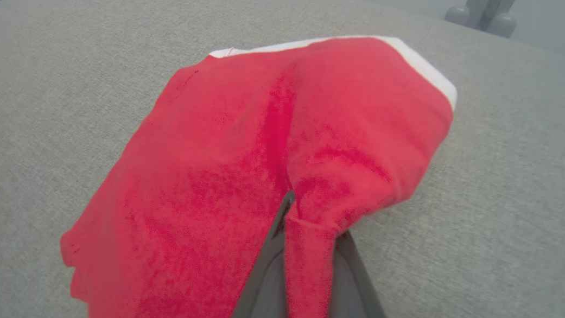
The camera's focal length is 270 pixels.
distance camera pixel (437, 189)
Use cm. It's roughly 14.5 cm from the lens.
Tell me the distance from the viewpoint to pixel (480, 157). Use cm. Looks like 15.2 cm.
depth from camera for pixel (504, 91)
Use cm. Pixel (504, 91) sits about 18.0 cm away.
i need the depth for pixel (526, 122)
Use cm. Close to 16.2 cm.
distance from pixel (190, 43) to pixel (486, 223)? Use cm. Approximately 29.0 cm.
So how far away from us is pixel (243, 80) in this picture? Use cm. The depth is 13.3 cm.
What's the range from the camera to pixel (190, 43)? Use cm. That's 27.9 cm.
